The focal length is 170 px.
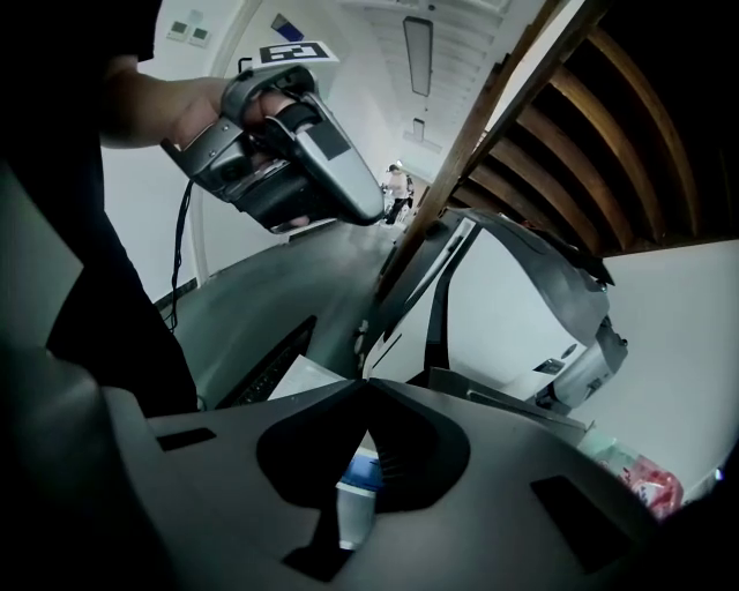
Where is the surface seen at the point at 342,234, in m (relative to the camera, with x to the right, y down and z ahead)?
(-0.399, -0.947, 2.660)

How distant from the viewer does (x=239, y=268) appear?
136.2cm

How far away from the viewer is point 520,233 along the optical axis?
320mm

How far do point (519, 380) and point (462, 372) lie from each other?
0.159 metres

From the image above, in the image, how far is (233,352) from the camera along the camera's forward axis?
86.9cm

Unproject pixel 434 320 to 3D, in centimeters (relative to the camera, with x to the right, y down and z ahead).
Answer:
(19.1, 7.3, 47.5)

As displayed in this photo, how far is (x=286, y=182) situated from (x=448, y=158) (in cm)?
140.2

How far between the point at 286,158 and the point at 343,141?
0.055 meters

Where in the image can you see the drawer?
(355,495)

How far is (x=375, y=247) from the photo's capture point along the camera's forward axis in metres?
2.756

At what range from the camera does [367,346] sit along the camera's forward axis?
3.179 ft

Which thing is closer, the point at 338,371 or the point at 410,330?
the point at 410,330

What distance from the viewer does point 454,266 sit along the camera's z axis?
0.468 metres

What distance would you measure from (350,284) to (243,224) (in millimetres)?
1147

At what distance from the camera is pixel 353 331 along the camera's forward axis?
4.437 ft

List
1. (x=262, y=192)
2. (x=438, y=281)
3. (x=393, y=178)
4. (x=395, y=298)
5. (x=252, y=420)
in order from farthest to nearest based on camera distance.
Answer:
(x=393, y=178) → (x=395, y=298) → (x=438, y=281) → (x=262, y=192) → (x=252, y=420)

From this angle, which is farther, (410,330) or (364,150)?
(364,150)

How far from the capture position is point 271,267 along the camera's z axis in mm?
1536
